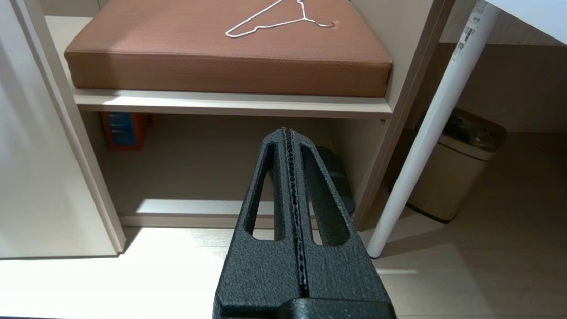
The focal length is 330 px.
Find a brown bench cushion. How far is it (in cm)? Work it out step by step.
Pixel: (212, 50)
Endpoints: (75, 37), (381, 46)
Apparent size = √((381 - 75)² + (46 - 37)²) = 306 px
Actual size ≈ 68.6 cm
Distance = focal length · actual size / apparent size = 330 · 68.6 / 306 = 74.0 cm
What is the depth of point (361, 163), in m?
0.902
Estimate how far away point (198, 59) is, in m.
0.697
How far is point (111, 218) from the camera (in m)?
0.829
